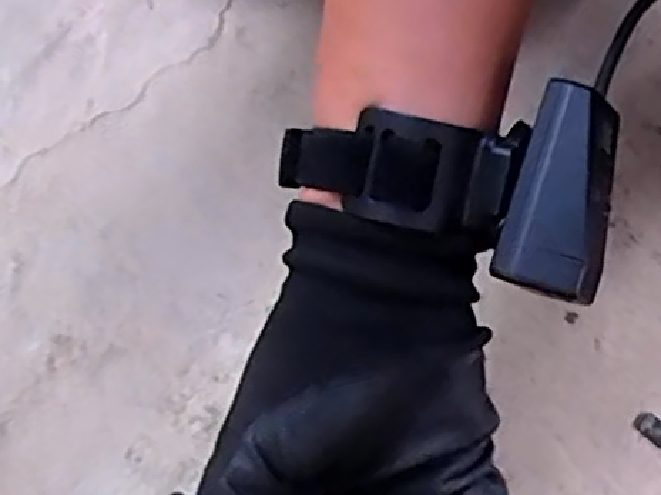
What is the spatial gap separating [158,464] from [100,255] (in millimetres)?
121

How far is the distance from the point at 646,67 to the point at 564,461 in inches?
10.10

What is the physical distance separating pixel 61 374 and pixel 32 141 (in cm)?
15.0

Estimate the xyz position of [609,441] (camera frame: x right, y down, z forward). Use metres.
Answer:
(0.136, 0.095, 0.405)

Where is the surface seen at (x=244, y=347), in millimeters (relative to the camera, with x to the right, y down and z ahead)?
(-41, 50, 452)

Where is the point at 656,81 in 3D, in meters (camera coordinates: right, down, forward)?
(0.206, -0.105, 0.503)

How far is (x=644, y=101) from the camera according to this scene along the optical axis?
498 millimetres

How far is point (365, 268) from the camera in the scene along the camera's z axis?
0.274m

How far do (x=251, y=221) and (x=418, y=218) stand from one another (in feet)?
0.715

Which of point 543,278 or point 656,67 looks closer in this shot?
point 543,278

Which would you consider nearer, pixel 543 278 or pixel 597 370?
pixel 543 278

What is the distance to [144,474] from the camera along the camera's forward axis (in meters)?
0.426

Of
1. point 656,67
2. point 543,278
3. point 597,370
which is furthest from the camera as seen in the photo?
point 656,67

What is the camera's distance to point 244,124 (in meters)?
0.509

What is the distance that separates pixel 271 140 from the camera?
49.9 centimetres

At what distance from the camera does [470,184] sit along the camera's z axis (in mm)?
276

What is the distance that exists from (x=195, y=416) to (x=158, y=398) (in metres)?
0.020

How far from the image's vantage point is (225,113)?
51.8 centimetres

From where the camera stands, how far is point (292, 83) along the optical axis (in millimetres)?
520

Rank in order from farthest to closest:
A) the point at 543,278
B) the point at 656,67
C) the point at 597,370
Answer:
1. the point at 656,67
2. the point at 597,370
3. the point at 543,278

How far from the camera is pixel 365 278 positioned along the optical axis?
0.275 meters

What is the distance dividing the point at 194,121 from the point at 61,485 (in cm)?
20.8
